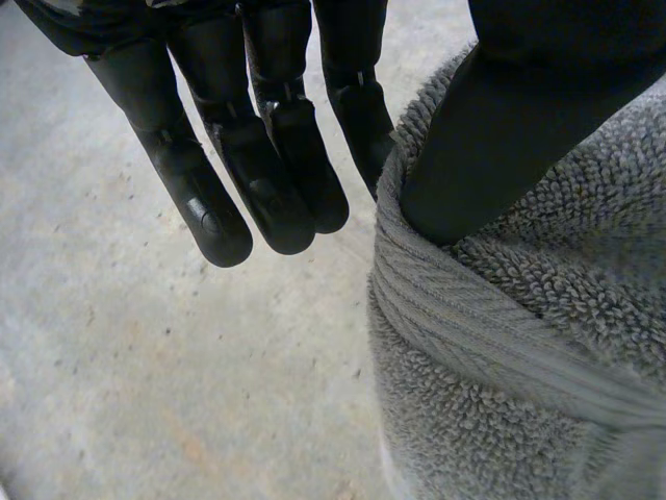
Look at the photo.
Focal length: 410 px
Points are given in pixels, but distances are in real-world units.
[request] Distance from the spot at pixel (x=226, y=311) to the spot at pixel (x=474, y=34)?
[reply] 0.606 m.
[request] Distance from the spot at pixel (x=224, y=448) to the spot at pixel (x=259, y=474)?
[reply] 0.057 m.
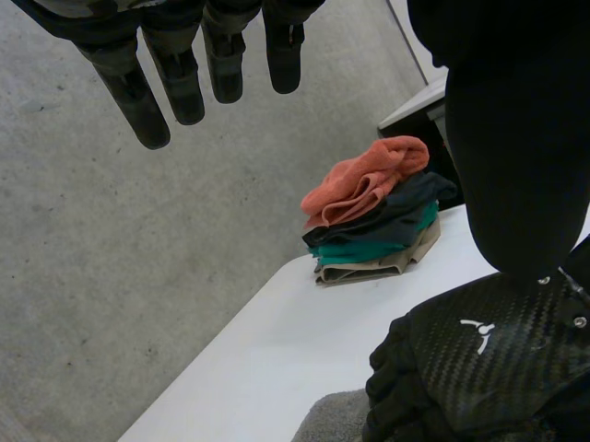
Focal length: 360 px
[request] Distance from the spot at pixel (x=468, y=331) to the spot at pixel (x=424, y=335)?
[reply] 0.024 m.
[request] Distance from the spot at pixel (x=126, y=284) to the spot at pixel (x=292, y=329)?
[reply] 0.333 m.
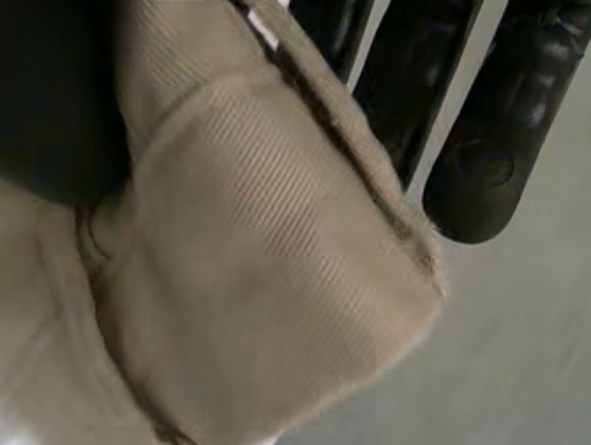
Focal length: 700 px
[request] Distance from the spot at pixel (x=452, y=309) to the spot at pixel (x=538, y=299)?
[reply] 0.074 m.
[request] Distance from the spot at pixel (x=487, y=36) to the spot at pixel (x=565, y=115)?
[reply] 0.089 m.
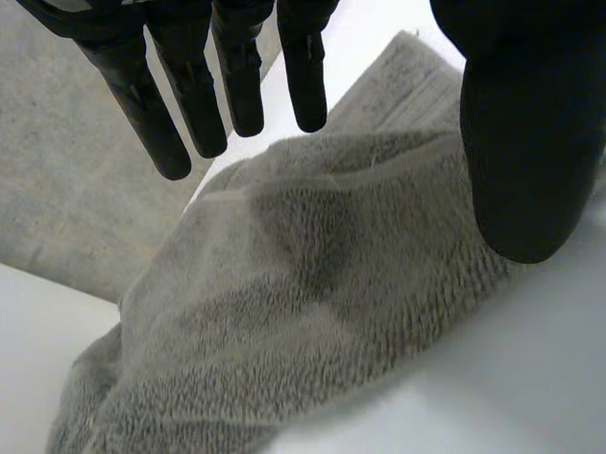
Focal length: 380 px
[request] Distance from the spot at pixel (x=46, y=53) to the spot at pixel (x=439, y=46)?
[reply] 0.460 m.
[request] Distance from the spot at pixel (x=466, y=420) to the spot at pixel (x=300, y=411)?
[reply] 0.062 m.
